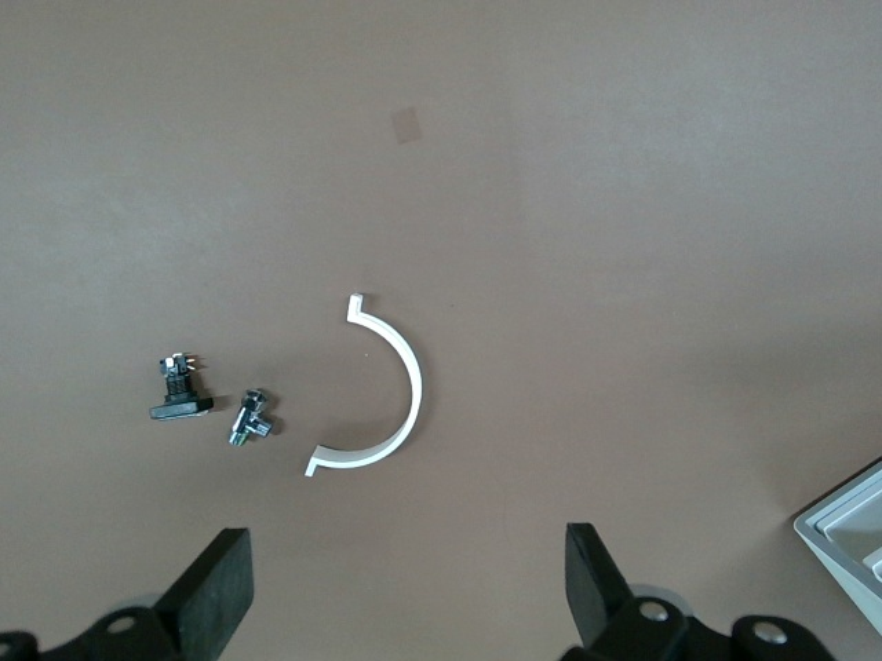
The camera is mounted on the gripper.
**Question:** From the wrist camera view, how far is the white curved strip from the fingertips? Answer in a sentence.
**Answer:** The distance from the fingertips to the white curved strip is 39.9 centimetres.

